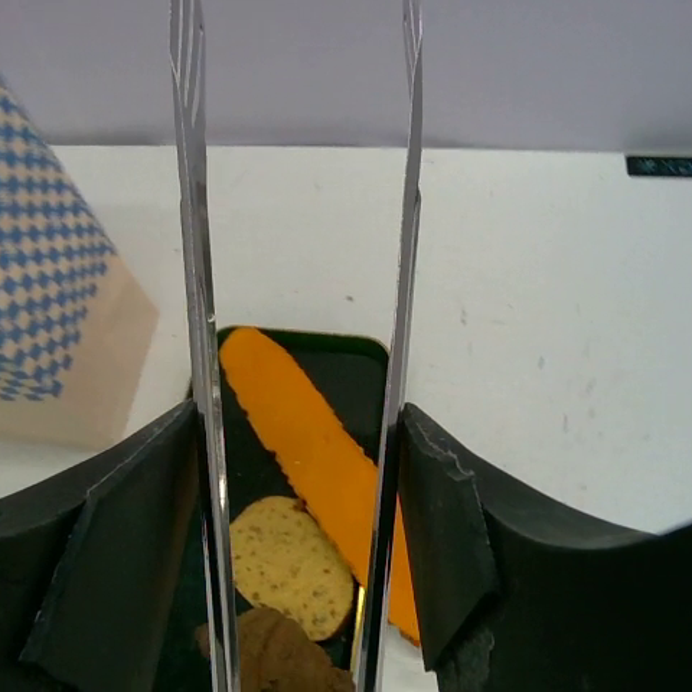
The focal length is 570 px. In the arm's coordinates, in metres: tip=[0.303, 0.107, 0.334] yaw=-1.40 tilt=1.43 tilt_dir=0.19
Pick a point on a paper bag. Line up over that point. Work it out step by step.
Paper bag: at (9, 323)
Spot straight below the gripper: (378, 595)
Gap right in the picture ≈ -0.229 m
Gap up in the picture ≈ 0.149 m
Picture right, in the arm's axes = (cos(yaw), sin(yaw)) = (cos(-1.40), sin(-1.40)) = (0.170, -0.985)
Picture up, in the arm's axes = (-sin(yaw), cos(yaw)) = (0.985, 0.170)
Move = gap right · picture right + gap up · picture up = -0.229 · (0.170, -0.985) + 0.149 · (0.985, 0.170) = (0.108, 0.251) m
Goal = tip + move = (0.303, 0.107) + (0.108, 0.251) = (0.411, 0.358) m
Length of the move = √(0.108² + 0.251²) = 0.273 m
Lined up already (within 0.02 m)? 0.273 ≥ 0.02, so no
